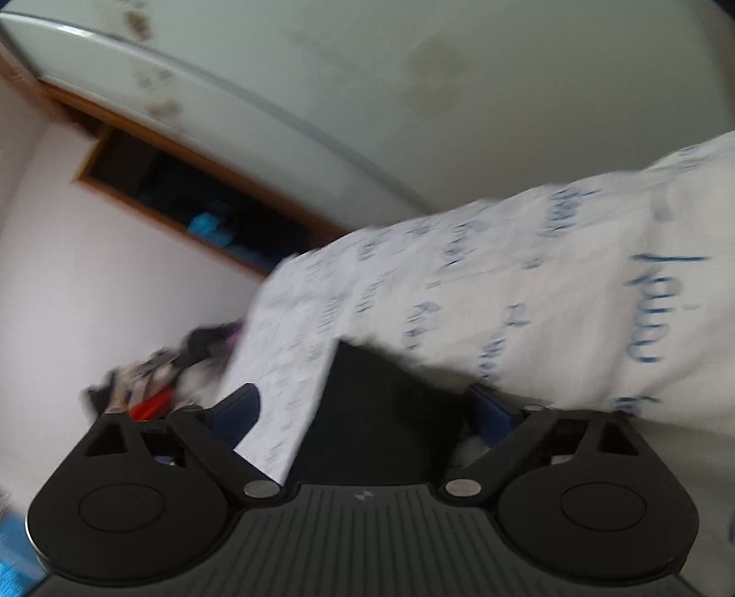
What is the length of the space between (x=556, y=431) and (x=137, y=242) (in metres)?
2.78

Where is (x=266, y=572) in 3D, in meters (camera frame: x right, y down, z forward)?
(-0.015, 0.039, 0.039)

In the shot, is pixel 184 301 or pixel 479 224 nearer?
pixel 479 224

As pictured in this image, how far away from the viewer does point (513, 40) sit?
24.9 cm

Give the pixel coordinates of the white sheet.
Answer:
[505, 294]

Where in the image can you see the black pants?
(381, 404)

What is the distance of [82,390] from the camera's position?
6.679ft

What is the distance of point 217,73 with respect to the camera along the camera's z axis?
0.56m

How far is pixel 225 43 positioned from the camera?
43.7 cm

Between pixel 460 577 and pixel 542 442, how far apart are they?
46 millimetres

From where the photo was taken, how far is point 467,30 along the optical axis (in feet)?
0.87

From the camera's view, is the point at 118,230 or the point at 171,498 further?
the point at 118,230

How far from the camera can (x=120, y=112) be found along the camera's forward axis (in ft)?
3.50

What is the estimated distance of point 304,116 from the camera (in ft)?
2.10

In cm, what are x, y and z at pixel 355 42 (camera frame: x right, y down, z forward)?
(-1.5, -35.7, 35.4)

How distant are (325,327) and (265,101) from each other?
62.2cm

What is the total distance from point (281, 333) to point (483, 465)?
329 mm

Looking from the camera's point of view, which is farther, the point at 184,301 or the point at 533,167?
the point at 184,301

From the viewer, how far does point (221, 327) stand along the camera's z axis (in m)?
2.27
